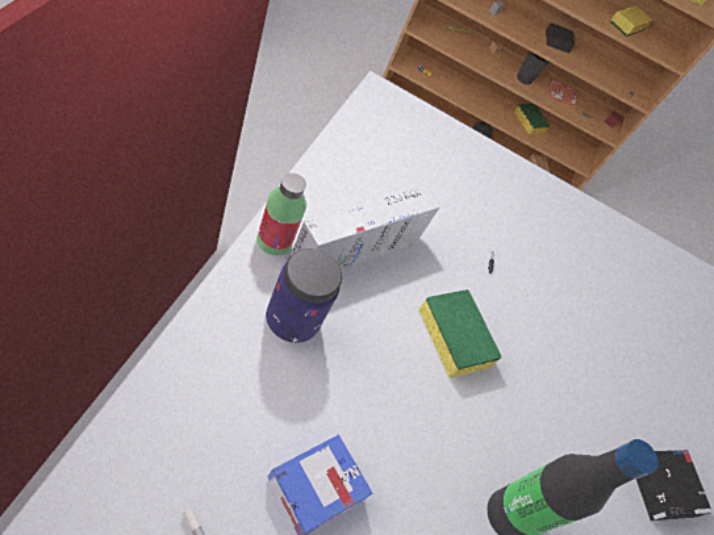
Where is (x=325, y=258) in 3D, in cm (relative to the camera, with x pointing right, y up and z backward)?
(-3.6, 1.0, -71.6)

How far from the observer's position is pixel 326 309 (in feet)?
2.354

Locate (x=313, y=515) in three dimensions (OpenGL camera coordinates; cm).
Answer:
(-4.4, -25.2, -63.8)

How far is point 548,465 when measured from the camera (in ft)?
2.106

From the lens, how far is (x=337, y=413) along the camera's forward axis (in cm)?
74.0

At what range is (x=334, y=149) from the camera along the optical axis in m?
0.974

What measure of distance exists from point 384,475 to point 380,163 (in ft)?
1.572

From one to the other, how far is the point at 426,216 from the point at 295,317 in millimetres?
245

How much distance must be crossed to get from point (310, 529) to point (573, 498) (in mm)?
256

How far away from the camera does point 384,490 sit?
70.6 centimetres

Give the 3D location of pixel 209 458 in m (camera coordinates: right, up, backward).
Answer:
(-0.157, -0.203, -0.667)

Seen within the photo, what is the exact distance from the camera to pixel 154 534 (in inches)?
24.07

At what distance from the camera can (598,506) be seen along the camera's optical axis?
605mm

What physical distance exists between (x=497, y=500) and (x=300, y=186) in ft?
1.393

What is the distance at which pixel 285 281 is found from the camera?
694 millimetres

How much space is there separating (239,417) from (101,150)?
1.312ft

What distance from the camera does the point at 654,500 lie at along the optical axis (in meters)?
0.784
